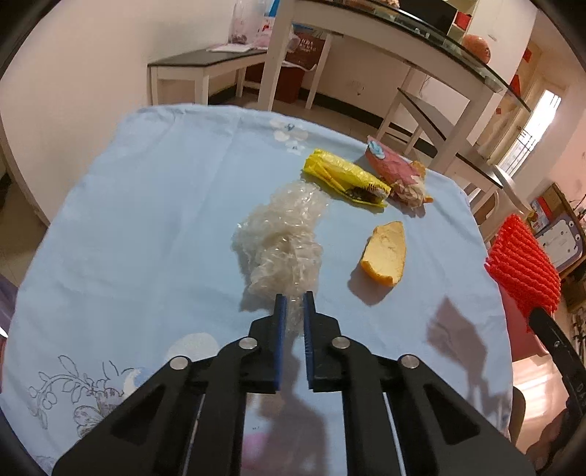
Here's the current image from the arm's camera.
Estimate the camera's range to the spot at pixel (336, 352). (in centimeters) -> Around 7.5cm.
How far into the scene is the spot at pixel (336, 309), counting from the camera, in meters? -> Around 0.153m.
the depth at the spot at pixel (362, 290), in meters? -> Around 0.167m.
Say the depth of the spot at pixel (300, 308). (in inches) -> Around 4.9in.
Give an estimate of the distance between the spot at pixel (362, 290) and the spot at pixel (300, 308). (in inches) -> Around 2.6in.
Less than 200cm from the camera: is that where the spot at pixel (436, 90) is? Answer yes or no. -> Yes.
